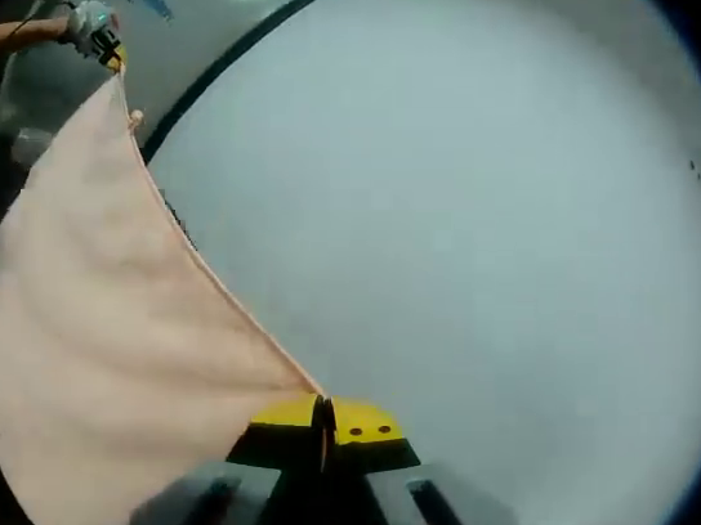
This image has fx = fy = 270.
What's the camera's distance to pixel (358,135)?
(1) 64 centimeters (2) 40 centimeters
(1) 64 centimeters

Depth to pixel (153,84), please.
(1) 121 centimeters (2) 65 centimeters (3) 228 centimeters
(2) 65 centimeters

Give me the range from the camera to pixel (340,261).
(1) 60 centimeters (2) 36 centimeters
(1) 60 centimeters

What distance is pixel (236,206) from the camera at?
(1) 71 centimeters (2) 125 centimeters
(1) 71 centimeters

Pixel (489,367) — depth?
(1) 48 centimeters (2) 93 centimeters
(1) 48 centimeters

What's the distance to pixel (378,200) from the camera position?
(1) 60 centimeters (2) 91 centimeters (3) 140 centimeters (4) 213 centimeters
(1) 60 centimeters

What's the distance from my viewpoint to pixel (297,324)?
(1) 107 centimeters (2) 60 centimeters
(2) 60 centimeters

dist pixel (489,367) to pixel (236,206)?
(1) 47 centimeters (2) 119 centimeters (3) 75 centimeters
(3) 75 centimeters

